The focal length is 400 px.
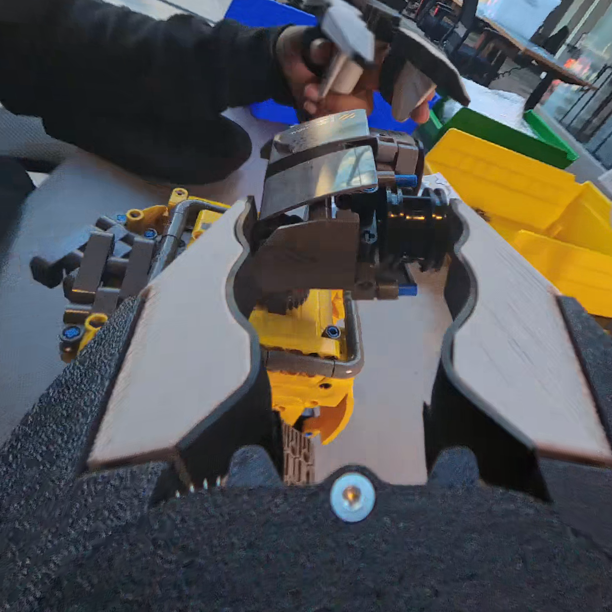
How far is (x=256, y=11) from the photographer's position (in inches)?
22.26

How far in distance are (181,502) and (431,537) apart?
3.2 centimetres

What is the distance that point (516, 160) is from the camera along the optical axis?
1.698 feet

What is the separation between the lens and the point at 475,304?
8.5 cm

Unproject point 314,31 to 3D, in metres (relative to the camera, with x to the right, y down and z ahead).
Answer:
(0.008, -0.229, 0.298)

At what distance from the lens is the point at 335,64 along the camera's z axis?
240 millimetres

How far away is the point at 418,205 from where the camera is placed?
5.00 inches

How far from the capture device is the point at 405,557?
0.167ft

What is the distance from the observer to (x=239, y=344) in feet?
0.272

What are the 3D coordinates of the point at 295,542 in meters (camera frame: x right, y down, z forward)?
(0.000, 0.027, 0.054)

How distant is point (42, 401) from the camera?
0.078m

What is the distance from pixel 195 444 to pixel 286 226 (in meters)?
0.073

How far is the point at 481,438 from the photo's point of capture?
69mm

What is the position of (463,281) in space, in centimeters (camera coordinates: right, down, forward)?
(4.0, -0.7, 9.6)
